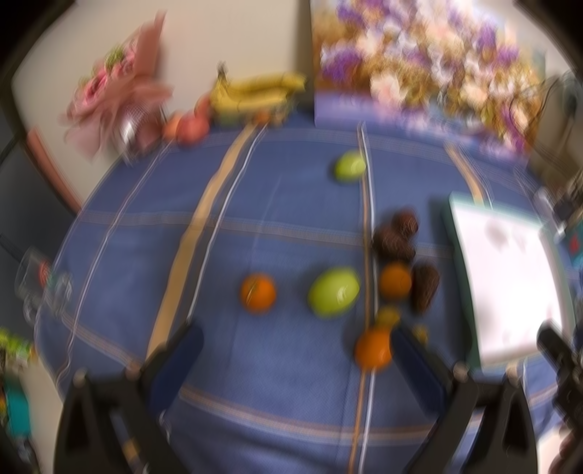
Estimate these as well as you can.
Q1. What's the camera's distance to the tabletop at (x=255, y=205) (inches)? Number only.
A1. 11.7

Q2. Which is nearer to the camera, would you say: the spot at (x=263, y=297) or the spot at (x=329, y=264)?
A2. spot at (x=263, y=297)

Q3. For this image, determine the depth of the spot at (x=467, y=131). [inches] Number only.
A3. 12.9

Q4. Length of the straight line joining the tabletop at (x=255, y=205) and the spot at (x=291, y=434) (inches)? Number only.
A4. 10.9

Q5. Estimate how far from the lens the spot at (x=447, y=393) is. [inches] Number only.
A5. 2.0

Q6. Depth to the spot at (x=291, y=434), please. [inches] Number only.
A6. 6.2

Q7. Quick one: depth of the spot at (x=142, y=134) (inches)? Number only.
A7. 14.4

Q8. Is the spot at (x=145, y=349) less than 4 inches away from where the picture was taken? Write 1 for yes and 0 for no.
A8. 0

